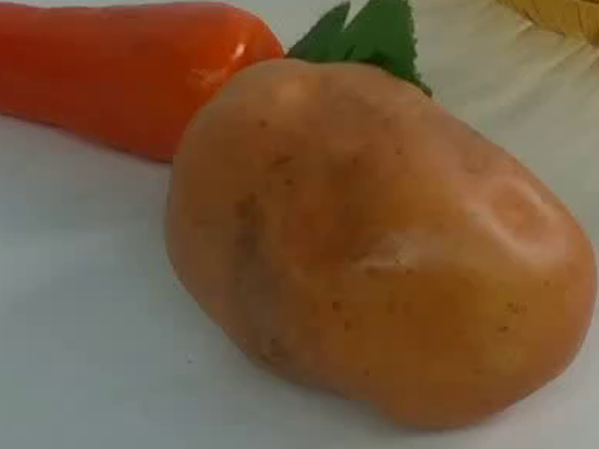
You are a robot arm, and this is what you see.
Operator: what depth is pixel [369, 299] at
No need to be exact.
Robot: 25cm
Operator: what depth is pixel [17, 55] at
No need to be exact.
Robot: 36cm
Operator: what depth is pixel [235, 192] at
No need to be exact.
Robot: 27cm
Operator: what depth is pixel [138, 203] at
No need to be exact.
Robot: 35cm
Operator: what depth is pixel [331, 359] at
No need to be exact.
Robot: 27cm
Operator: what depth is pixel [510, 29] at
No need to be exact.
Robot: 39cm
